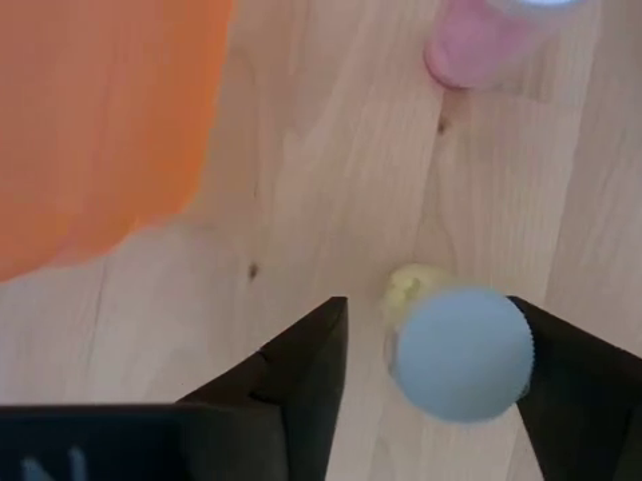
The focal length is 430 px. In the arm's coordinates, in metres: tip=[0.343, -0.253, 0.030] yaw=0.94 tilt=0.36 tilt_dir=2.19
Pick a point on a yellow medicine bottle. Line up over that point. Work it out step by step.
Yellow medicine bottle: at (464, 353)
Going straight down, the gripper lands at: (420, 320)
Offset right in the image ≈ 0.003 m
Offset up in the image ≈ -0.001 m
Image right, in the arm's axes = (cos(yaw), sin(yaw)) = (cos(0.94), sin(0.94)) = (0.590, 0.808)
Image up, in the arm's axes = (-sin(yaw), cos(yaw)) = (-0.808, 0.590)
Move = offset right × image right + offset up × image up = 0.003 × (0.590, 0.808) + (-0.001) × (-0.808, 0.590) = (0.003, 0.002) m
Goal = tip + move = (0.343, -0.253) + (0.003, 0.002) = (0.346, -0.251) m
Length of the move = √(0.003² + 0.002²) = 0.004 m
Lined up before the move (within 0.02 m)? 0.004 < 0.02, so yes
